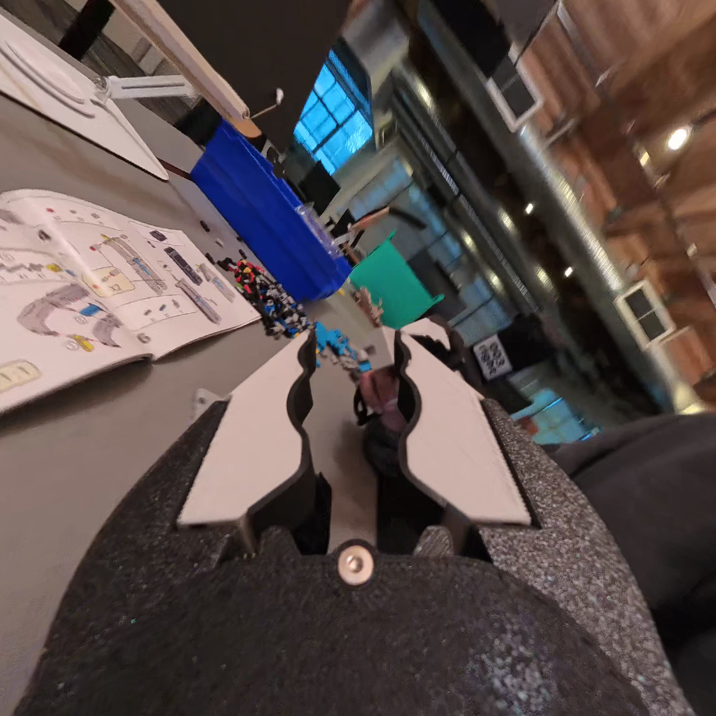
> Could you tell me how far apart the blue bin at (262, 221) and the teal bin at (394, 285) really are?
1.06 meters.
> Find the real distance, not the image one, between pixel (176, 21) and pixel (481, 138).
5.49 meters.
> Which of the teal bin at (394, 285) or the blue bin at (262, 221) is the shorter distance from the camera?
The blue bin.
